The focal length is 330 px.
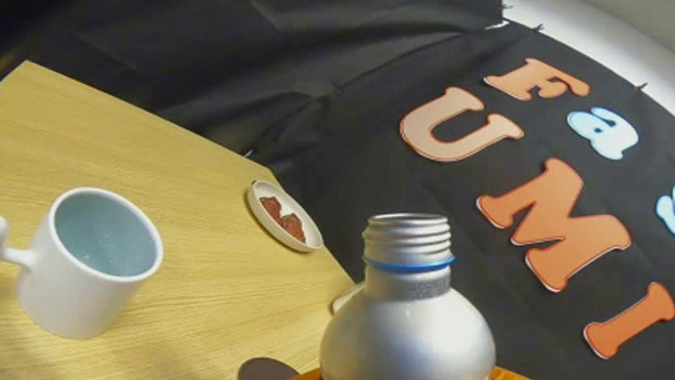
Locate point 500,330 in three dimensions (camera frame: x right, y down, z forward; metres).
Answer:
(0.429, 0.419, 0.738)

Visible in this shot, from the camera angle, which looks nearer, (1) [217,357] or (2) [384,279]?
(2) [384,279]

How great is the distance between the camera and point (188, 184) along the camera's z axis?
17.88 inches

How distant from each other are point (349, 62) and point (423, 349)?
3.479 feet

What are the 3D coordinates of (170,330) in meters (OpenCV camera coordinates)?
(-0.143, 0.119, 0.227)

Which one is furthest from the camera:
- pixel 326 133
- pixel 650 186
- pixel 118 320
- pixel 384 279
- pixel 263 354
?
pixel 326 133

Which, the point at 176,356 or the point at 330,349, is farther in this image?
the point at 176,356

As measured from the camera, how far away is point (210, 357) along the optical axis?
236 mm

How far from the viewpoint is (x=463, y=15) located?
98.6cm

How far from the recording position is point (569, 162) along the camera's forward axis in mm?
796

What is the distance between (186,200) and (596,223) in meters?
0.950

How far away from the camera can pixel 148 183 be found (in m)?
0.362

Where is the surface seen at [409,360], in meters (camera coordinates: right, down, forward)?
(0.020, 0.057, 0.085)

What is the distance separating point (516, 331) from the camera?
718 mm

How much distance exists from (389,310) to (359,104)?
1.042 metres

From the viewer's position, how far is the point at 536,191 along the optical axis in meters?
0.812

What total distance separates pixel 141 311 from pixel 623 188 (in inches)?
42.70

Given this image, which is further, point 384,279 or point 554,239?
point 554,239

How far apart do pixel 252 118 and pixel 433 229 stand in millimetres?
968

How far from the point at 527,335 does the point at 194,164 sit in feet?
2.952

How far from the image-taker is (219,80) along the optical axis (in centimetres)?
81.5

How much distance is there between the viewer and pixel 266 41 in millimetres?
790

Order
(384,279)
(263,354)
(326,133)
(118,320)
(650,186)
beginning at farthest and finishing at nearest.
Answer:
(326,133)
(650,186)
(263,354)
(118,320)
(384,279)
